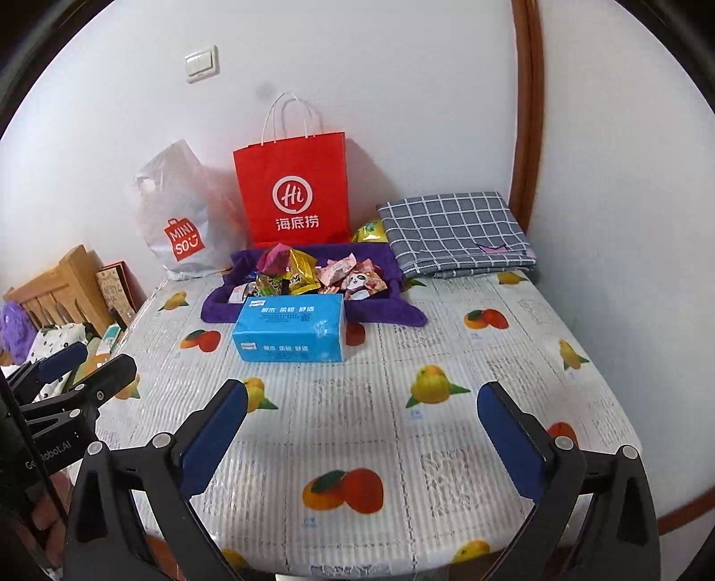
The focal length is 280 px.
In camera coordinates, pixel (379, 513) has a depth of 0.22 metres.
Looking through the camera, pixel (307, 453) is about 0.27 metres away.
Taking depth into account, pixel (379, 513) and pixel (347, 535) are 0.04 metres apart.
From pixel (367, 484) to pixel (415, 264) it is 0.39 metres.
